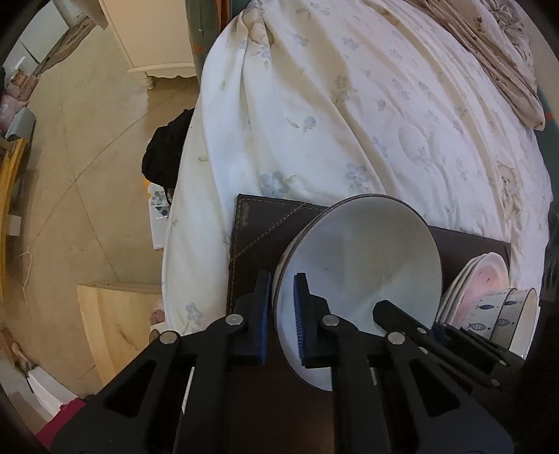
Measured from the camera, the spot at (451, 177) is 199 mm away.
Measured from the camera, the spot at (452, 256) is 186 mm away.
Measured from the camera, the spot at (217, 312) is 140 mm away.
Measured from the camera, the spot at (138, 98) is 574 mm away.
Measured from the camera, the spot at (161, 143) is 327 mm away.
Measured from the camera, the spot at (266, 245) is 149 mm away.
